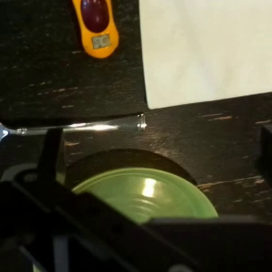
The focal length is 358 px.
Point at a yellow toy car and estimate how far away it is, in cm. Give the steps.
Position in the image: (94, 12)
Edge pixels: (77, 15), (111, 7)
Apparent size = sqrt((111 - 77)**2 + (15 - 7)**2) = 35 px
Physical size ~ 2.8 cm
Depth = focal length * physical size / apparent size = 358 * 2.8 / 35 = 28.6 cm
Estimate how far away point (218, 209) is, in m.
0.365
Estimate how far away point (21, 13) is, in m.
0.298
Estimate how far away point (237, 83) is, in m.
0.330
